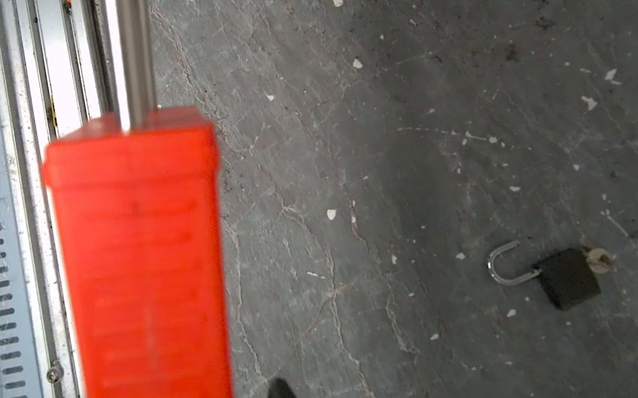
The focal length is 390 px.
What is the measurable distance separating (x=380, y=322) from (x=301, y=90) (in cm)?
17.7

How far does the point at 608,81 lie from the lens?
0.362m

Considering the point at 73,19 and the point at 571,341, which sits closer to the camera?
the point at 73,19

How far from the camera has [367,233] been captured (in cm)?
32.7

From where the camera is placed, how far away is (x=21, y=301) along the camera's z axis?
0.888 ft

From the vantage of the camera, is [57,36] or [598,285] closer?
[57,36]

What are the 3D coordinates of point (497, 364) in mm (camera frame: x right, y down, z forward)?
(120, 111, 344)

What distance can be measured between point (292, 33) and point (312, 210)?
13.4 centimetres

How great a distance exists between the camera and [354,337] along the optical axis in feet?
1.064

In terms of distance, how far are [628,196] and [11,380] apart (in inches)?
19.10

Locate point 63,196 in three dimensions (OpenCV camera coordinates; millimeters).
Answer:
(-29, 0, 39)

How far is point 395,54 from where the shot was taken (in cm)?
33.2

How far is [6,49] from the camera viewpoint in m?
0.269

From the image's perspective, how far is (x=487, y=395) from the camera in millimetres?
343

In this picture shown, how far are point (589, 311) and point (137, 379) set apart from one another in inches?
14.74

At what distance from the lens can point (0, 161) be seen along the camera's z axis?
0.874 feet

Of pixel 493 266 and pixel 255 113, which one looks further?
pixel 493 266

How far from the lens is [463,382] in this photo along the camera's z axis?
339 millimetres

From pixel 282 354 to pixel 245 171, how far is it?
0.443 ft

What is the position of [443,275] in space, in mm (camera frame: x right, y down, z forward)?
(85, 52, 338)

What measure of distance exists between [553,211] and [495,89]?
9.4cm
